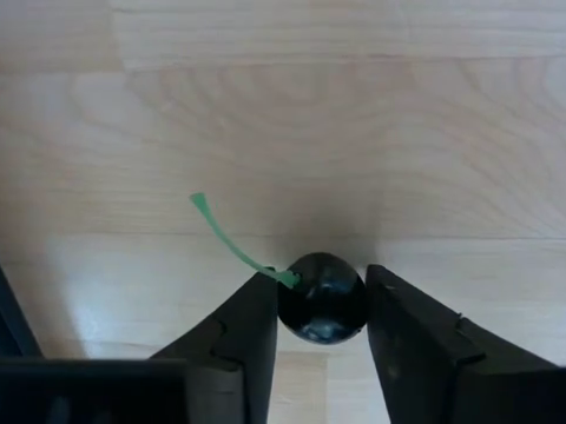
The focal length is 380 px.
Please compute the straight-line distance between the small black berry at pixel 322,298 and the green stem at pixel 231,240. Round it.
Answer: about 3 centimeters
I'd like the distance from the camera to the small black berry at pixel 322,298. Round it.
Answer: about 10 centimeters
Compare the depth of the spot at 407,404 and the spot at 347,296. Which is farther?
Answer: the spot at 347,296
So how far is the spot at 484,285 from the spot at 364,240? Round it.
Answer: about 4 centimeters
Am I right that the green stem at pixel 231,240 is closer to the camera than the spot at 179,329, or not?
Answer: yep
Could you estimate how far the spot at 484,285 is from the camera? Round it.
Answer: about 11 centimeters
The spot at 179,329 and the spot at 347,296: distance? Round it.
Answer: about 7 centimeters
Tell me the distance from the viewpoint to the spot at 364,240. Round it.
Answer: about 11 centimeters
